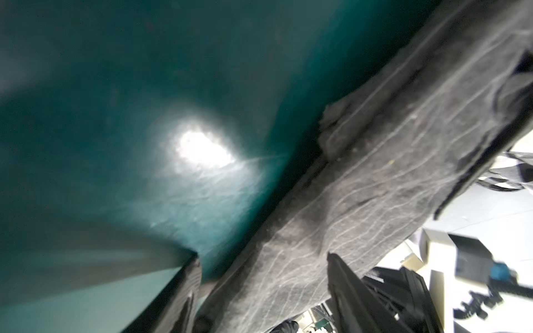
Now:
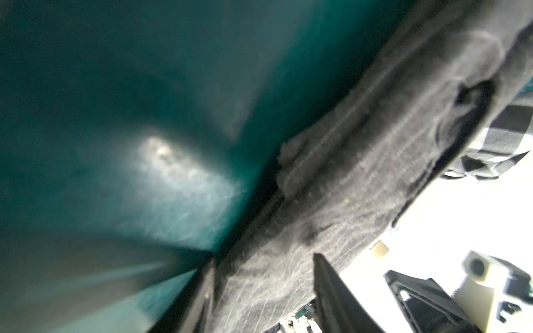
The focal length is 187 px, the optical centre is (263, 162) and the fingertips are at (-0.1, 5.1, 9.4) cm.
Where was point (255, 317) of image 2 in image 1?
[282, 299]
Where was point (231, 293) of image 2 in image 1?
[265, 260]
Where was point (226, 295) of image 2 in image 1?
[260, 262]
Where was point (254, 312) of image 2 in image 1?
[281, 293]
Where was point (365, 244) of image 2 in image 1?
[404, 233]
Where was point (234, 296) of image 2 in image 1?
[267, 265]
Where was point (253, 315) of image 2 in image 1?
[280, 296]
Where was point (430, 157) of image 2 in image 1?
[486, 128]
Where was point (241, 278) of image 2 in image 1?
[276, 244]
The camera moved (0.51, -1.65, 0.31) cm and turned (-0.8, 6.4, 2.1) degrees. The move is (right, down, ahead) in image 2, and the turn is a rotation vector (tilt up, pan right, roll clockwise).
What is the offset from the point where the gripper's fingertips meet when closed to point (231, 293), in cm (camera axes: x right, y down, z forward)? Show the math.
In image 1: (265, 260)
Lens distortion: small
Without the rotation = (265, 260) rotated by (0.8, -6.4, -2.1) degrees = (248, 257)
Parallax in y = 257 - 293 = -36 px
Pixels from centre = 257 - 162 = 95 px
Depth = (focal length * move down - pixels from centre * move ahead) / parallax = (187 * (-1.65) - 95 * 0.31) / (-36) = (-308.55 - 29.45) / (-36) = -338 / (-36) = 9.4 cm
Right of the camera: about -1.6 cm
Down from the camera: about 6.2 cm
Offset = (right, down, depth) - fingertips = (-1.6, 6.2, 9.4) - (-0.1, 5.1, 9.4) = (-1.5, 1.1, 0.0) cm
Between the fingers? yes
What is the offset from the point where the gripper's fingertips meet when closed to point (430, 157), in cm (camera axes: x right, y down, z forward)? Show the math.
In image 1: (486, 128)
Lens distortion: small
Without the rotation = (486, 128) rotated by (0.8, -6.4, -2.1) degrees = (440, 122)
Parallax in y = 122 - 157 = -35 px
Pixels from centre = 122 - 162 = -40 px
Depth = (focal length * move down - pixels from centre * move ahead) / parallax = (187 * (-1.65) - (-40) * 0.31) / (-35) = (-308.55 - (-12.4)) / (-35) = -296.15 / (-35) = 8.5 cm
Right of the camera = (x - centre x) * depth / focal length = (430 - 263) * 8.5 / 187 = 7.6 cm
Down from the camera = (y - centre y) * depth / focal length = (157 - 162) * 8.5 / 187 = -0.2 cm
Offset = (right, down, depth) - fingertips = (7.6, -0.2, 8.5) - (-0.1, 5.1, 9.4) = (7.7, -5.3, -0.9) cm
Between the fingers? no
